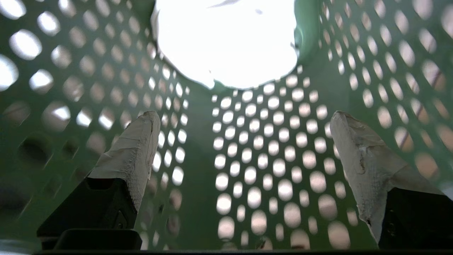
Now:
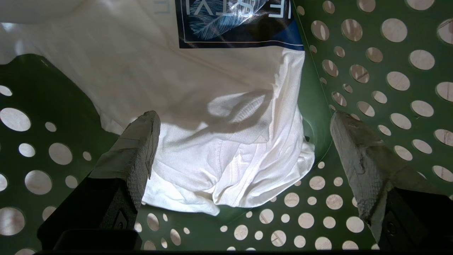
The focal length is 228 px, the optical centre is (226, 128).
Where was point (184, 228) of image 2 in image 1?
[185, 88]
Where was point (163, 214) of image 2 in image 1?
[172, 72]
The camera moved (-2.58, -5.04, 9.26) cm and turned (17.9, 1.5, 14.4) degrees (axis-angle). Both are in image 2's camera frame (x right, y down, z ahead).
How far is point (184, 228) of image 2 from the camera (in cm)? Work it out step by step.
Match in image 1: (185, 88)
Lens distortion: small
With the camera's turn undone = (185, 88) rotated by (-17.9, -1.5, -14.4) degrees = (179, 171)
Parallax in y = 171 - 228 = -57 px
Pixels from centre = 171 - 128 = 43 px
Depth = (focal length × move down - pixels from centre × move ahead) / parallax = (228 × (-5.04) - 43 × 9.26) / (-57) = (-1149.12 - 398.18) / (-57) = -1547.3 / (-57) = 27.1 cm
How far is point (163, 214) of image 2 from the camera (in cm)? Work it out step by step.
Match in image 1: (172, 72)
Lens distortion: small
With the camera's turn undone = (172, 72) rotated by (-17.9, -1.5, -14.4) degrees = (163, 159)
Parallax in y = 159 - 214 = -55 px
Pixels from centre = 159 - 128 = 31 px
Depth = (focal length × move down - pixels from centre × move ahead) / parallax = (228 × (-5.04) - 31 × 9.26) / (-55) = (-1149.12 - 287.06) / (-55) = -1436.18 / (-55) = 26.1 cm
